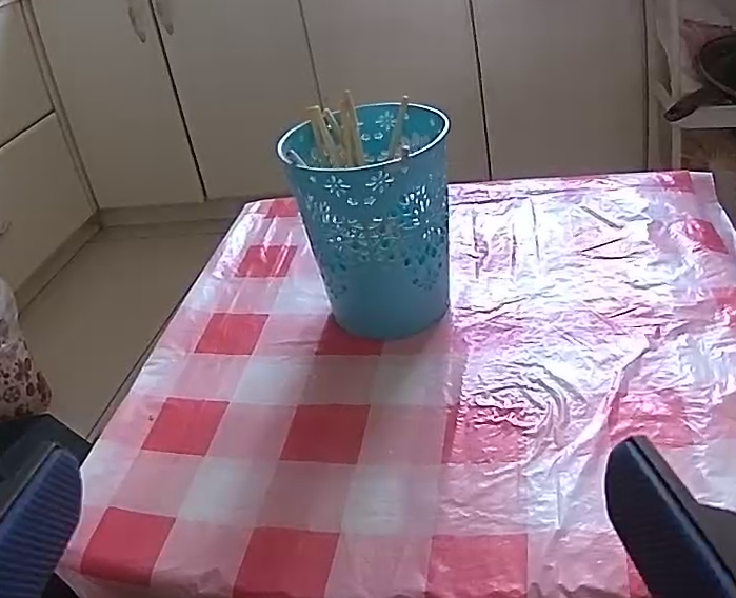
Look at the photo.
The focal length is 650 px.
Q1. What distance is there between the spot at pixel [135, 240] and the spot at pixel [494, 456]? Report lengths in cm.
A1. ~155 centimetres

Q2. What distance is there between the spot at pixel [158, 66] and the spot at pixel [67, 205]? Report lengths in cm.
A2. ~49 centimetres

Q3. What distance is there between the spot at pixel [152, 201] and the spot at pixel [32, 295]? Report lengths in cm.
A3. ~43 centimetres

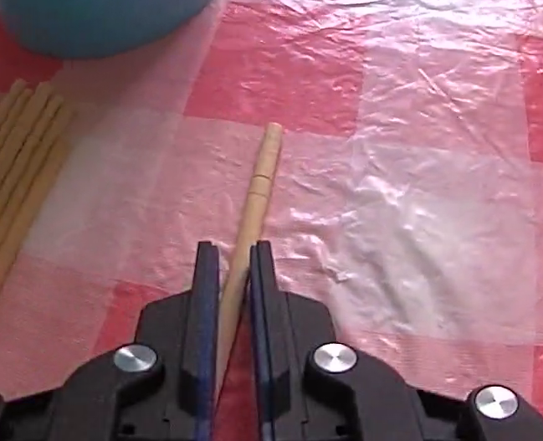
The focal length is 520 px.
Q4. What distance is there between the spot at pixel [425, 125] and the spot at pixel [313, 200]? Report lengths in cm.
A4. ~4 centimetres

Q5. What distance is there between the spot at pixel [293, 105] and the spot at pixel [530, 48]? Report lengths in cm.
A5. ~9 centimetres

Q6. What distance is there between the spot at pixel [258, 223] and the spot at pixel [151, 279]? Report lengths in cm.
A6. ~3 centimetres

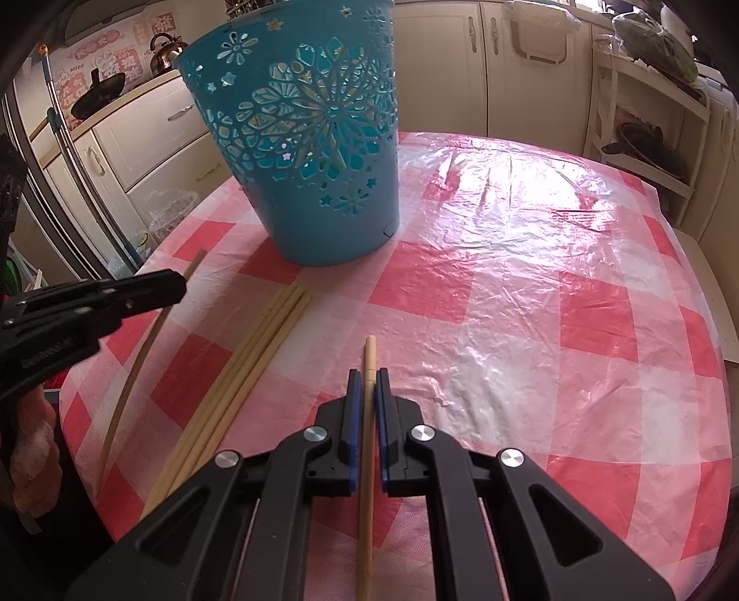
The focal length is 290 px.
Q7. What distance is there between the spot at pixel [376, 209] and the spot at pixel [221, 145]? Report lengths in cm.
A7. ~10 centimetres

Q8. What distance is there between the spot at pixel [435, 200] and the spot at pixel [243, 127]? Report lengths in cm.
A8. ~16 centimetres

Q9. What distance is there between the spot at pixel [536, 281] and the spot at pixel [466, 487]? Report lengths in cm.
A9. ~14 centimetres

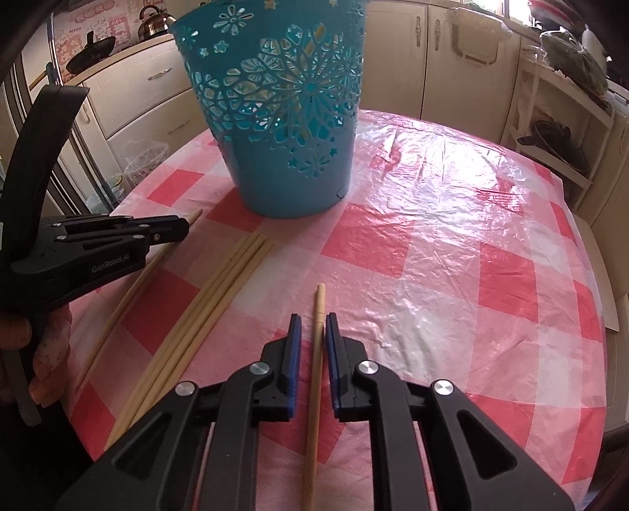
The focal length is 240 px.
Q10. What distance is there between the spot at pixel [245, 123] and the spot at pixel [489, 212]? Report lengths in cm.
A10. ~21 centimetres

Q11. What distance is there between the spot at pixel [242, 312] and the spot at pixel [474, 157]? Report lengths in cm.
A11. ~30 centimetres

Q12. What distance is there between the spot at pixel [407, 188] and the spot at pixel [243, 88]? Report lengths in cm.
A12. ~16 centimetres

